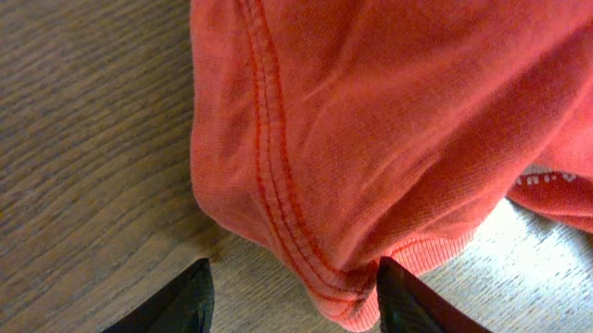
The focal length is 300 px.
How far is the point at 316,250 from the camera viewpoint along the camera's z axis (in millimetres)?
81

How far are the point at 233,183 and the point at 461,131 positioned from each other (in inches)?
2.64

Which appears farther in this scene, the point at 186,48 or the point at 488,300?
the point at 488,300

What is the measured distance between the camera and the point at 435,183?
86 mm

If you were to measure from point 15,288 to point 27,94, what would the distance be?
6.2cm

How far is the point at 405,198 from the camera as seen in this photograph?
8.4 cm

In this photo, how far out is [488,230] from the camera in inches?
4.86

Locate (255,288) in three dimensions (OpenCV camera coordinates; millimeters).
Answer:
(-15, 44, 109)

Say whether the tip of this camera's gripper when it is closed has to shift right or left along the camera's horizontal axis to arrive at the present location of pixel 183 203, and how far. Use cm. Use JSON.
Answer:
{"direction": "left", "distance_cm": 3.8}

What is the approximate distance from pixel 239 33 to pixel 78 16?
0.186ft

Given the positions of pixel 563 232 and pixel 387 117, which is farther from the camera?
pixel 563 232

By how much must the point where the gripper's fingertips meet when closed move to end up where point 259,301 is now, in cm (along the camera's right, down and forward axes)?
(-1.3, 1.6, 1.5)

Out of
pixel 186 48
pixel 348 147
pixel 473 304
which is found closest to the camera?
pixel 348 147

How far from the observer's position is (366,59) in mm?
81

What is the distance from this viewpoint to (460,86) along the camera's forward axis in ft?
0.28

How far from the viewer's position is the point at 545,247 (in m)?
0.13

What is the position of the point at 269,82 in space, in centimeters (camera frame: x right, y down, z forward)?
(-0.7, -2.2, 7.9)

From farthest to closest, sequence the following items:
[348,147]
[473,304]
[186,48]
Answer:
1. [473,304]
2. [186,48]
3. [348,147]

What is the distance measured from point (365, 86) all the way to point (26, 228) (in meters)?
0.11

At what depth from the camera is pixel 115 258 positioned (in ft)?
0.33

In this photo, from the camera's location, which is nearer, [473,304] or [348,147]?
[348,147]

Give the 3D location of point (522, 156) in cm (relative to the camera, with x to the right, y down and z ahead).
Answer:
(7.0, -0.3, 9.3)

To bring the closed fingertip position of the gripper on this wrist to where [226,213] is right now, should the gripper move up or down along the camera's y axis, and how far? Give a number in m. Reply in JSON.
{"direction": "up", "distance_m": 0.021}

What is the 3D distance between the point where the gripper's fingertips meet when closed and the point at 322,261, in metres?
0.02

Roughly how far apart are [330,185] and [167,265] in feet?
0.22

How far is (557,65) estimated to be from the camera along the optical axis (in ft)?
0.32

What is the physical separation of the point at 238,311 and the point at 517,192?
0.381ft
